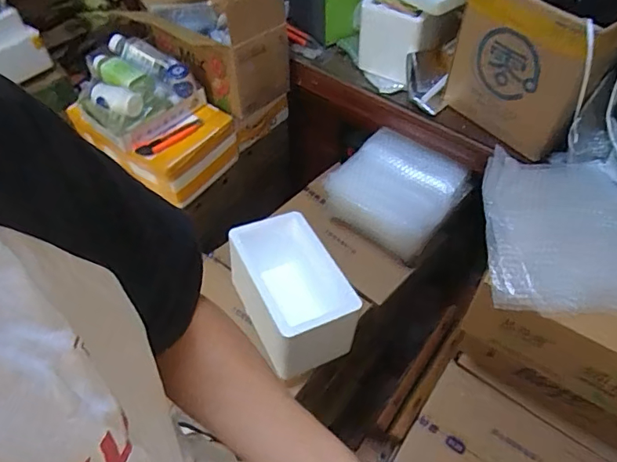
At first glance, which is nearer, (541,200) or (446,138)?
(541,200)

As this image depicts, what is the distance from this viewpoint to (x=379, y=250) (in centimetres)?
113.4

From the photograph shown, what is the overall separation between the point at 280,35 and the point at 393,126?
341 millimetres

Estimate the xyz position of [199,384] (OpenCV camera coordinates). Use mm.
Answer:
(-89, 126, 399)

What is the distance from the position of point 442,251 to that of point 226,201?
2.133 feet

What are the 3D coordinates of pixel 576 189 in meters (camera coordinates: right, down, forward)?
(0.474, -0.073, 0.820)

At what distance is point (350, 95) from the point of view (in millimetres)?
1146

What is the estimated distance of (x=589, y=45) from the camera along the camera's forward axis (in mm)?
739

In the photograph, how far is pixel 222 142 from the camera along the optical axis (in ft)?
3.670

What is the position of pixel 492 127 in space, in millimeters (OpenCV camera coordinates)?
(385, -217, 981)

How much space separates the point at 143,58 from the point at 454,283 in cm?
101.8

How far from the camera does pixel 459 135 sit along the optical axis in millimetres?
1031

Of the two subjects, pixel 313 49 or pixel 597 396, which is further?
pixel 313 49

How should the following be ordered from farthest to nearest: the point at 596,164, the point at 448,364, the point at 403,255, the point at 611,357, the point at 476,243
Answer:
1. the point at 476,243
2. the point at 403,255
3. the point at 448,364
4. the point at 596,164
5. the point at 611,357

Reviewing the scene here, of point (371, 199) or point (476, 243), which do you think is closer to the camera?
point (371, 199)

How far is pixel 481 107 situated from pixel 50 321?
941 mm

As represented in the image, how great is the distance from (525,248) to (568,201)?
0.438 ft

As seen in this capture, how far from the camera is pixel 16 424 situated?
0.209 m

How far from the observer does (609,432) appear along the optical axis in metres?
0.846

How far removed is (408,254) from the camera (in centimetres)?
109.6

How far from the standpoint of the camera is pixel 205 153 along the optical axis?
1.114m

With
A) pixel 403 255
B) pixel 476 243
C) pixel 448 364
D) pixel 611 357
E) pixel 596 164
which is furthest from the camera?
pixel 476 243

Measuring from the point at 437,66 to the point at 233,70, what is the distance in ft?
1.536
